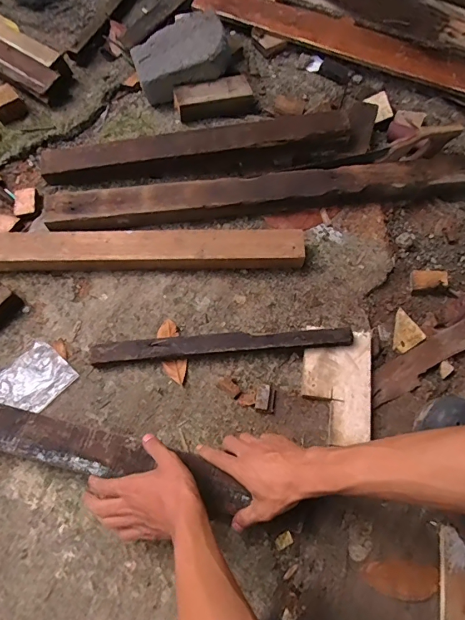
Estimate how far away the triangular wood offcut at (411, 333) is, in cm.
67.3
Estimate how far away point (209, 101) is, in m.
0.829
